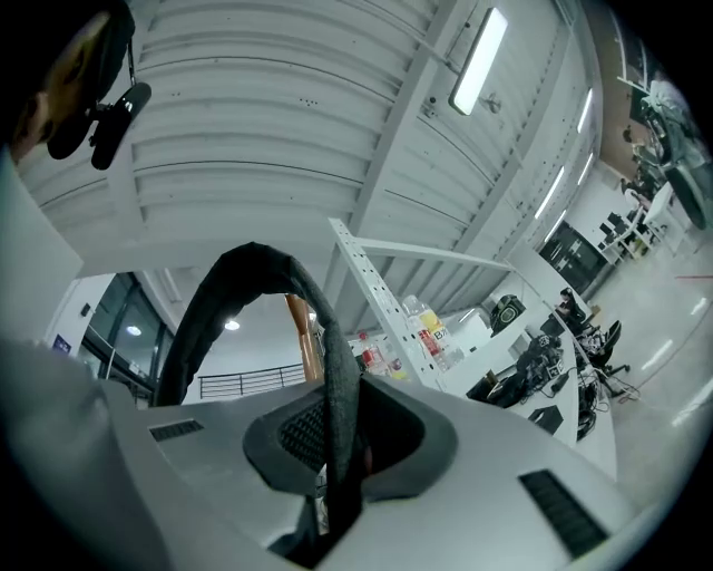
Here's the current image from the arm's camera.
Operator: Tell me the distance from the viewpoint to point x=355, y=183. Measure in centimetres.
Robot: 128.3
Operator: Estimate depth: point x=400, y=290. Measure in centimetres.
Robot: 79.4
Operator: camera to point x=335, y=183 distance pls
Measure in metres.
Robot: 1.226
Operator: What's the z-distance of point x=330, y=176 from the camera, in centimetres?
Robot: 116.9
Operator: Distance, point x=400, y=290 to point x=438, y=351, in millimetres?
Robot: 516
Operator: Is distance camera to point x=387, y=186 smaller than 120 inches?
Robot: yes
